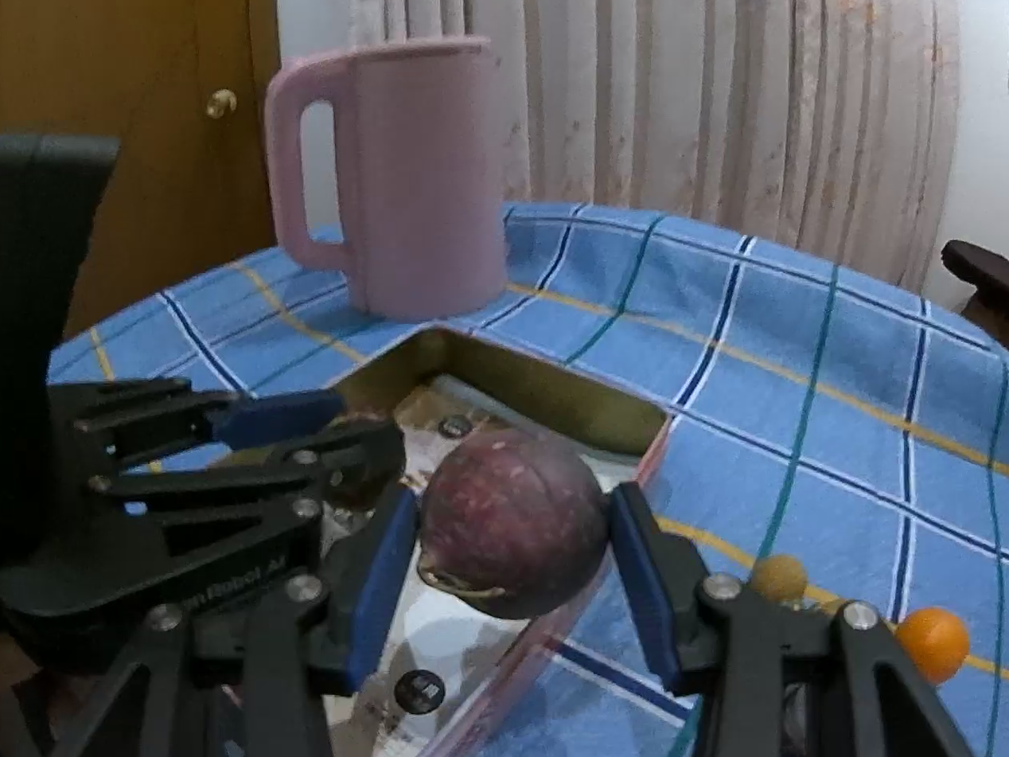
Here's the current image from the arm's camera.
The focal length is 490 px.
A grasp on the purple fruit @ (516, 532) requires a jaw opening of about 45 mm.
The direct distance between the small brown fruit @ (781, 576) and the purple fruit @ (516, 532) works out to 132 mm.
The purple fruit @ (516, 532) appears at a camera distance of 98 mm.
